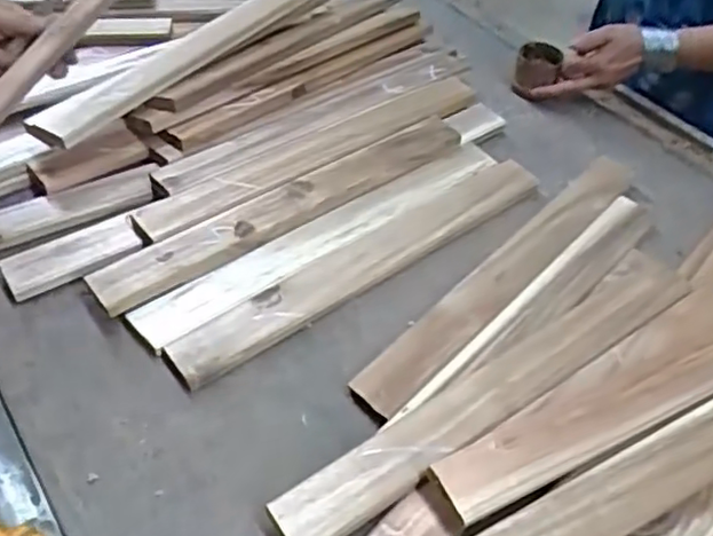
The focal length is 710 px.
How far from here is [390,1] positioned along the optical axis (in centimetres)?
107.8

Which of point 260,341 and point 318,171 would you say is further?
point 318,171

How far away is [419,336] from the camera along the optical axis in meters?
0.668

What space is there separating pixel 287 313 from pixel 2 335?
0.257 meters

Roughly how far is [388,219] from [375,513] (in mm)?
333

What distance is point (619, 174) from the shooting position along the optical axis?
2.817ft

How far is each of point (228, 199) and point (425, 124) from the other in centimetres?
27.2

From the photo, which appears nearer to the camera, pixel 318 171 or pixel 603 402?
pixel 603 402

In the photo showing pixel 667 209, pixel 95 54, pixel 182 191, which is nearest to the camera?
pixel 182 191

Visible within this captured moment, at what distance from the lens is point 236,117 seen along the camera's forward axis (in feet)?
2.708

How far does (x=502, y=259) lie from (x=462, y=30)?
1.656ft

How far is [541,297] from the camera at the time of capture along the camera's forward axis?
0.710m

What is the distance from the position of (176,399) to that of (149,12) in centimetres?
63.7

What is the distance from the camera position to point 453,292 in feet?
2.310

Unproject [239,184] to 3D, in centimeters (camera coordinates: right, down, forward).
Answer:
(-12.4, -8.8, 75.4)

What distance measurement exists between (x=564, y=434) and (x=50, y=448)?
0.414 m

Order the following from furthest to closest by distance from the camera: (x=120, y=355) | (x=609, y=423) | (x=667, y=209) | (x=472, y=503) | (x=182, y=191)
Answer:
(x=667, y=209)
(x=182, y=191)
(x=120, y=355)
(x=609, y=423)
(x=472, y=503)

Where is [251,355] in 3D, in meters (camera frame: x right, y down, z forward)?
(-0.095, 0.079, 0.640)

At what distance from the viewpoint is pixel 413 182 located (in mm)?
807

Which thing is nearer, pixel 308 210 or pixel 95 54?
pixel 308 210

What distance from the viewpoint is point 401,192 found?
0.792 meters

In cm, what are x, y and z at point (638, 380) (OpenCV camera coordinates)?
(24.2, 9.7, 61.2)

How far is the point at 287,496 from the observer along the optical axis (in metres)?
0.532
